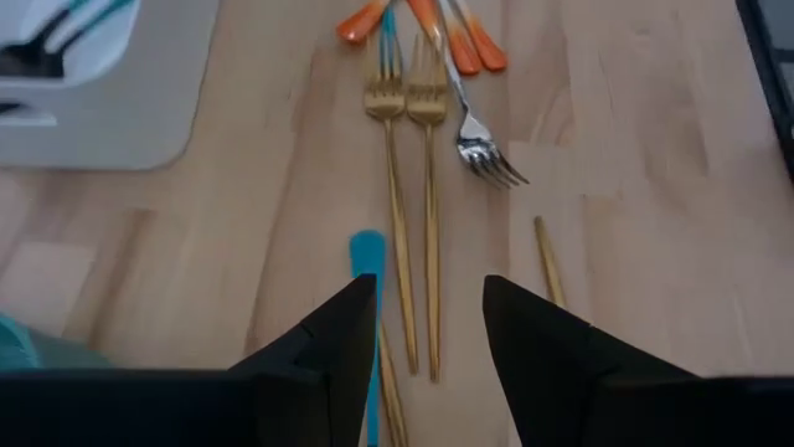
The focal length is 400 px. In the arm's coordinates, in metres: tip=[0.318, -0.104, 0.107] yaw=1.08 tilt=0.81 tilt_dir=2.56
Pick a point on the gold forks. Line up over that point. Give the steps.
Gold forks: pixel (401, 234)
Going straight down, the gripper lands at: (399, 358)
Gap right in the image ≈ 0.000 m
Gap up in the image ≈ 0.069 m
Image right, in the arm's axes = (cos(yaw), sin(yaw)) = (cos(1.08), sin(1.08)) = (0.471, 0.882)
Image up, in the arm's axes = (-sin(yaw), cos(yaw)) = (-0.882, 0.471)
Move = gap right × image right + gap up × image up = 0.000 × (0.471, 0.882) + 0.069 × (-0.882, 0.471) = (-0.061, 0.032) m
New position = tip + move = (0.318, -0.104) + (-0.061, 0.032) = (0.257, -0.072) m
Length of the move = √((-0.061)² + 0.032²) = 0.069 m
Lined up to begin with (within 0.02 m)? 0.069 ≥ 0.02, so no
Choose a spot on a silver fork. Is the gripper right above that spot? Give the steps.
Silver fork: pixel (478, 138)
Going straight down, the gripper lands at: (399, 358)
Gap right in the image ≈ 0.050 m
Gap up in the image ≈ 0.137 m
Image right, in the arm's axes = (cos(yaw), sin(yaw)) = (cos(1.08), sin(1.08)) = (0.471, 0.882)
Image up, in the arm's axes = (-sin(yaw), cos(yaw)) = (-0.882, 0.471)
Move = gap right × image right + gap up × image up = 0.050 × (0.471, 0.882) + 0.137 × (-0.882, 0.471) = (-0.097, 0.109) m
New position = tip + move = (0.318, -0.104) + (-0.097, 0.109) = (0.221, 0.005) m
Length of the move = √((-0.097)² + 0.109²) = 0.146 m
Lined up (within 0.02 m)? 0.146 ≥ 0.02, so no
